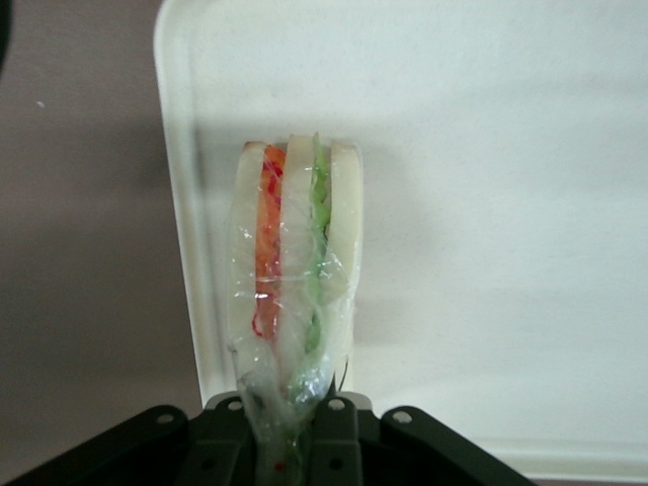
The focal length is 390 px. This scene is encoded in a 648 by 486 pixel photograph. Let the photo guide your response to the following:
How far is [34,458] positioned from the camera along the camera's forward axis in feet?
0.879

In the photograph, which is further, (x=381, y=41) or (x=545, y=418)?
(x=545, y=418)

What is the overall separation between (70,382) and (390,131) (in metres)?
0.243

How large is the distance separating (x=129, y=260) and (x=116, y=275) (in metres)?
0.013

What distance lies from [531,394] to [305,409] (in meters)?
0.176

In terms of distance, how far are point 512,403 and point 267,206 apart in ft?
0.638

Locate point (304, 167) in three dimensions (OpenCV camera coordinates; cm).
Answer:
(-0.9, -3.1, 15.3)

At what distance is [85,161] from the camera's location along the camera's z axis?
0.636 feet

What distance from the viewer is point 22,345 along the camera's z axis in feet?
0.770

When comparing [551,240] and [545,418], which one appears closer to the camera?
[551,240]

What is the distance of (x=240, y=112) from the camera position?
182mm

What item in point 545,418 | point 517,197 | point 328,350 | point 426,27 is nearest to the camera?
point 328,350

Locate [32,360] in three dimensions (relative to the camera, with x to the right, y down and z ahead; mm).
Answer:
(-180, 69, 239)

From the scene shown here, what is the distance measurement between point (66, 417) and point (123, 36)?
233 mm

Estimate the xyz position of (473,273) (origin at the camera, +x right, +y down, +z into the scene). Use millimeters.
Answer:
(77, 13, 206)

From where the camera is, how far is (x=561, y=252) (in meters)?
0.200

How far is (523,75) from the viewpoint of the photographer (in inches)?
6.76

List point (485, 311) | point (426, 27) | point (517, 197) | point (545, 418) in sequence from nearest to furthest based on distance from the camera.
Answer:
point (426, 27)
point (517, 197)
point (485, 311)
point (545, 418)

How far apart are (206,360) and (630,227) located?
0.236 meters

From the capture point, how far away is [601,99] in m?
0.174

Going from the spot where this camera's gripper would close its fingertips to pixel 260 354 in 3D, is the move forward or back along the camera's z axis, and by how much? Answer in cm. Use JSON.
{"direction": "back", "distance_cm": 3.9}

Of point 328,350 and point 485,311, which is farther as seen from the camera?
point 485,311

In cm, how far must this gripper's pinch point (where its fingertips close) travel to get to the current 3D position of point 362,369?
7.6

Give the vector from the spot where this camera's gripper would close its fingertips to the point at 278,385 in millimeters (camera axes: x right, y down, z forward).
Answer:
(-2, -11, -44)

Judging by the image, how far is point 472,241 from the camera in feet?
0.656

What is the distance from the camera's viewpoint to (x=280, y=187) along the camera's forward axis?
14.9 cm

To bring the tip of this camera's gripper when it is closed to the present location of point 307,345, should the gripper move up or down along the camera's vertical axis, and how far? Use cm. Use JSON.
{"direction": "up", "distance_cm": 2.1}
